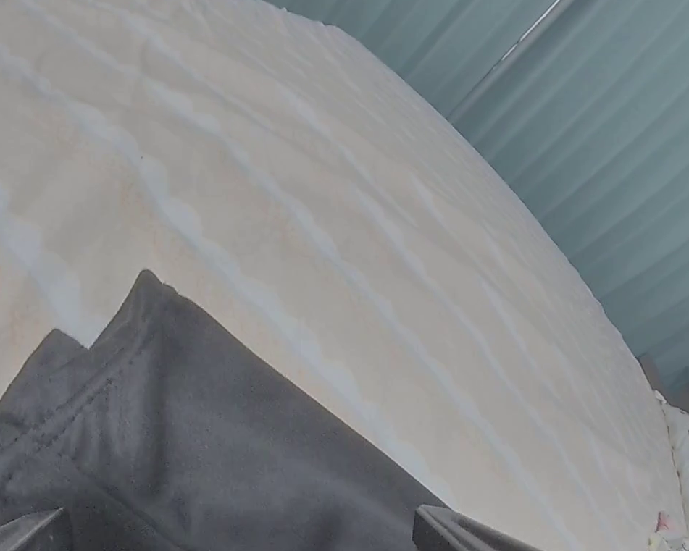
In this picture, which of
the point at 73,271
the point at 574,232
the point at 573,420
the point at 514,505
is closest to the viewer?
the point at 73,271

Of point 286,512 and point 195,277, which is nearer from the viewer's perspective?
point 286,512

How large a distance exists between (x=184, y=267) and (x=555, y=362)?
0.443m

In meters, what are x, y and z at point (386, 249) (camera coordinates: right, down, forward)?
(0.032, -0.020, 0.296)

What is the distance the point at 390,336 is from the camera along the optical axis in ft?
0.779

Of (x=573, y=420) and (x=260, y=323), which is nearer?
(x=260, y=323)

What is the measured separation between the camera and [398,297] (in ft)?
0.880

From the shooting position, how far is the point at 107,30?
270 millimetres

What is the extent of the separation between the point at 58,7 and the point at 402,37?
137.4 centimetres

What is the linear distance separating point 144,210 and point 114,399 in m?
0.101

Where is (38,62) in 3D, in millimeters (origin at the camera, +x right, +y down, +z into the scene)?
(-194, -158, 187)

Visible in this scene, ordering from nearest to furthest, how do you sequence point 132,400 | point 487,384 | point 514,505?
1. point 132,400
2. point 514,505
3. point 487,384

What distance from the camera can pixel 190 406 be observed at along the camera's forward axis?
0.374 feet

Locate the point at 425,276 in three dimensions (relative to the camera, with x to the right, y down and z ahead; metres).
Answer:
(0.066, 0.000, 0.314)

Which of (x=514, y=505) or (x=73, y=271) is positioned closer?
(x=73, y=271)

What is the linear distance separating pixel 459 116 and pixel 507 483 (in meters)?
1.414

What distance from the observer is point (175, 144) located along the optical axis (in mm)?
209

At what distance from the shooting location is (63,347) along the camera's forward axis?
10.1 centimetres

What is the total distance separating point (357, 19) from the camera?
139.5cm

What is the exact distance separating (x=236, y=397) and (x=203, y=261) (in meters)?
0.074

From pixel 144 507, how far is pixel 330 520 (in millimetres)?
68

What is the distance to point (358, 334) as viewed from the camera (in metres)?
0.217

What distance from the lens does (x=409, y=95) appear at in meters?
0.993
